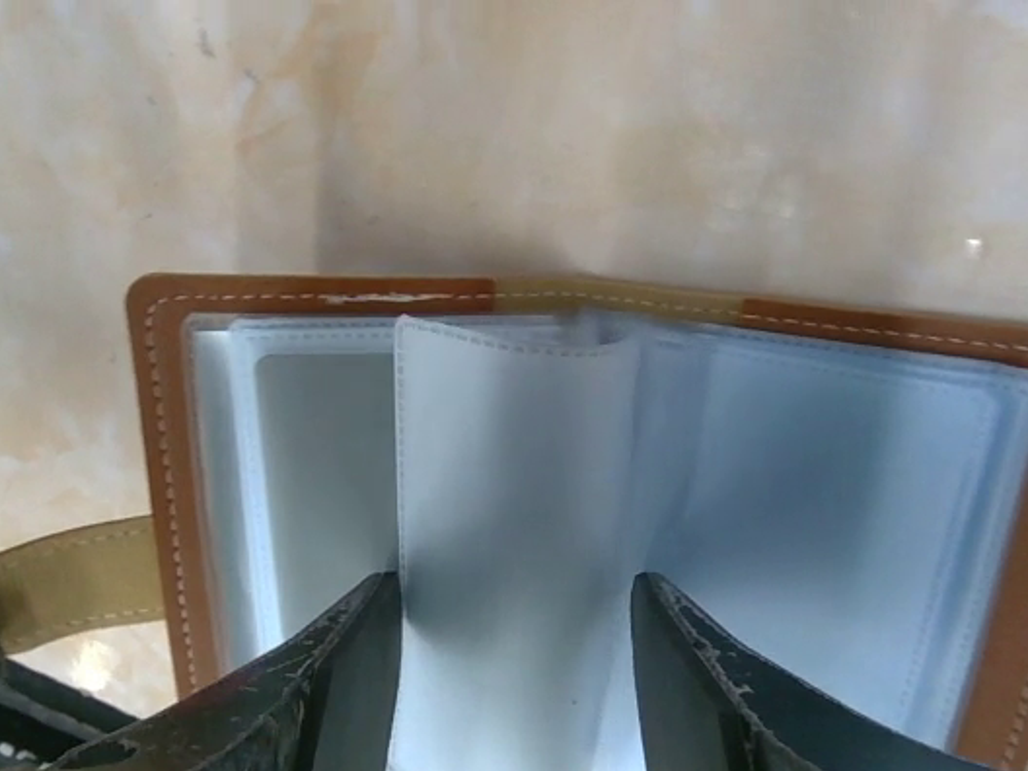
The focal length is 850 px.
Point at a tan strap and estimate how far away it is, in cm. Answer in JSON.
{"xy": [65, 585], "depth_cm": 14.0}
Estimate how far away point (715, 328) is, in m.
0.134
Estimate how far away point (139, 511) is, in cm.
21.0
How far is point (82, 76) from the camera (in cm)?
17.2
